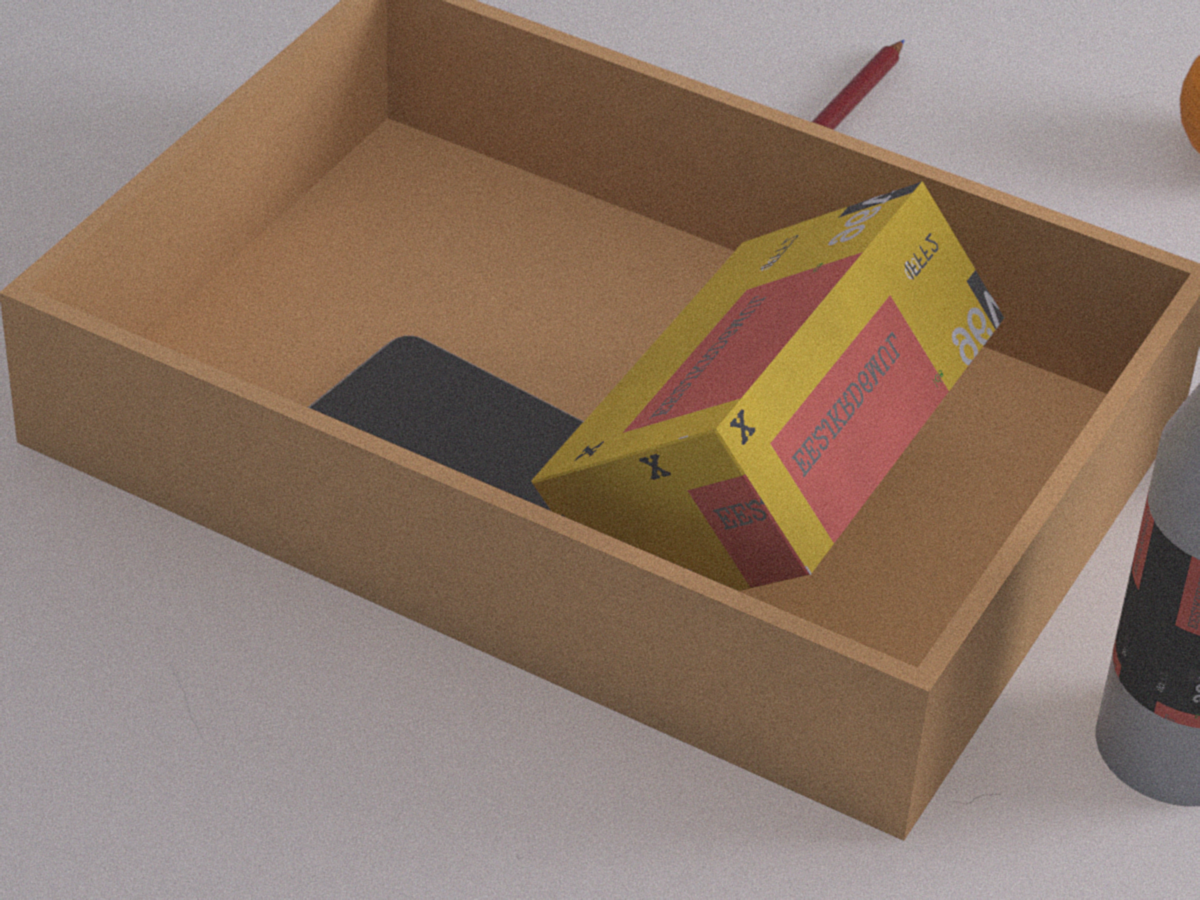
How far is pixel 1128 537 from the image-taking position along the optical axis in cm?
115.9

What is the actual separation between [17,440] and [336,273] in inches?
6.20

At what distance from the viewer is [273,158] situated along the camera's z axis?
4.115 feet

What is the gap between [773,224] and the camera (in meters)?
1.25

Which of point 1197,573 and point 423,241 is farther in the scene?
point 423,241

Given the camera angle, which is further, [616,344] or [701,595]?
[616,344]

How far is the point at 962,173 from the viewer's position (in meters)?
1.32

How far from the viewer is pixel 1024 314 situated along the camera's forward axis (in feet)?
3.98

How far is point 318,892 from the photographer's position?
1.01 m

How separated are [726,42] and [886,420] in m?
0.35

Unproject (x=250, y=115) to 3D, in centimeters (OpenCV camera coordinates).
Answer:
(-14.1, -13.5, 122.4)

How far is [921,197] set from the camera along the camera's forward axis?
44.48 inches

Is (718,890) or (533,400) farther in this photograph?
(533,400)

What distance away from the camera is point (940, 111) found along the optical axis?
1.36 m

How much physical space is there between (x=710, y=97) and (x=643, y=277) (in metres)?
0.08

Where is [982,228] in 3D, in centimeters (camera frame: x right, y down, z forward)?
(15.1, -8.7, 119.9)

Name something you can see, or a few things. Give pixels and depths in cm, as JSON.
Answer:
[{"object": "box", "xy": [780, 394], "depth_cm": 105.2}]

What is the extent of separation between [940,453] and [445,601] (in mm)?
216
